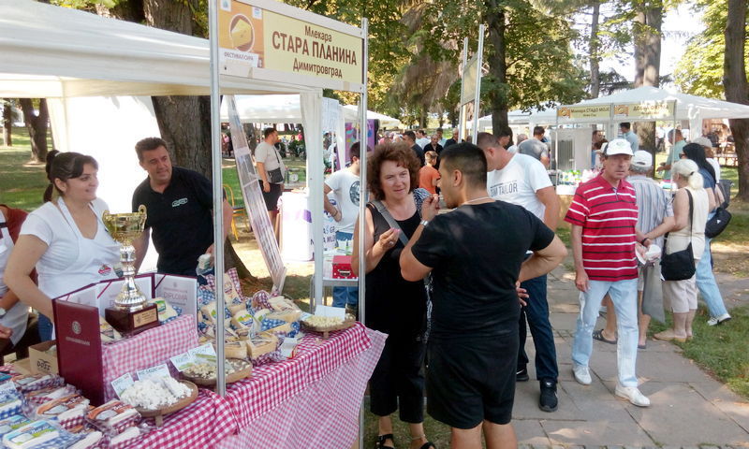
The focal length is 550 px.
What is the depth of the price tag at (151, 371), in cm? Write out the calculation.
Edges: (136, 376), (169, 369)
Physical span parallel to the image plane: about 12.9 cm
Span in pixels = sqrt((169 - 136)^2 + (376 - 369)^2) = 34 px
Depth = focal length * physical span / span in pixels = 550 * 12.9 / 34 = 208.7 cm
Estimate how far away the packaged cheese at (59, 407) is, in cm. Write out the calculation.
Edges: (37, 415), (83, 397)
Physical span parallel to the image plane: about 17.6 cm
Span in pixels = sqrt((83 - 37)^2 + (415 - 397)^2) = 49 px
Depth = focal length * physical span / span in pixels = 550 * 17.6 / 49 = 197.6 cm
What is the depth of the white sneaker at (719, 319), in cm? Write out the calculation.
Edges: (706, 323), (731, 317)
Physical span parallel to the image plane: about 26.4 cm
Span in pixels = sqrt((731 - 706)^2 + (323 - 317)^2) = 26 px
Depth = focal length * physical span / span in pixels = 550 * 26.4 / 26 = 558.5 cm
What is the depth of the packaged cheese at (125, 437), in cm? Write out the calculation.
Edges: (107, 447), (141, 430)
Physical span parallel to the image plane: about 12.4 cm
Span in pixels = sqrt((141 - 107)^2 + (447 - 430)^2) = 38 px
Depth = focal length * physical span / span in pixels = 550 * 12.4 / 38 = 179.5 cm
